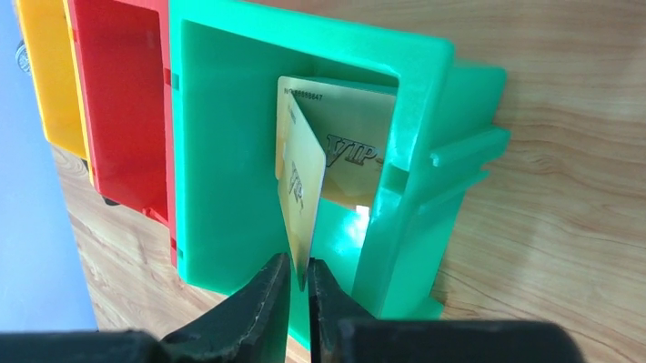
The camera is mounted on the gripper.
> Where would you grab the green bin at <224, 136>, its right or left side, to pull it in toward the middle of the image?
right
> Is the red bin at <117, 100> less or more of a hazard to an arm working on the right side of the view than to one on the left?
less
